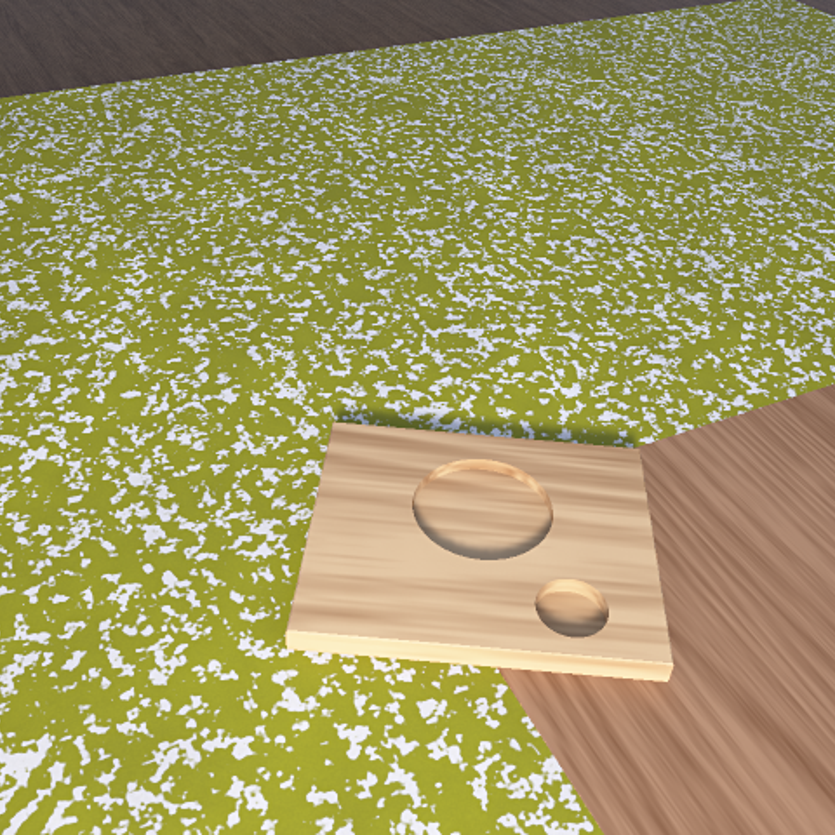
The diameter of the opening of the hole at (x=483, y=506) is 2.0 inches.
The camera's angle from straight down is 50 deg.
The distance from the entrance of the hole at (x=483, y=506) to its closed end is 0.2 inches.
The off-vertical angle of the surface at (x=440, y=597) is 90 deg.
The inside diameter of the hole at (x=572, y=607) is 0.9 inches.
